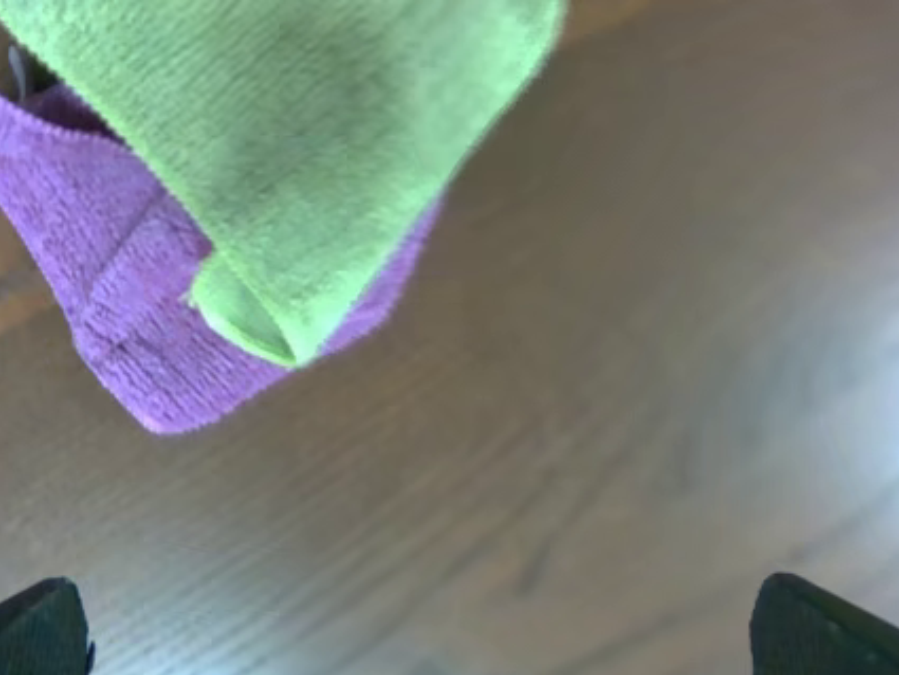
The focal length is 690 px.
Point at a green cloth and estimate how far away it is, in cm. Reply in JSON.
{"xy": [303, 108], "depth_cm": 19.4}
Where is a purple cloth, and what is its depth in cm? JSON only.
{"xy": [115, 242], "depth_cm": 23.5}
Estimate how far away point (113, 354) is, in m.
0.23
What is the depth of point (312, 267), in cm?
19.5
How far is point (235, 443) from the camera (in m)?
0.25
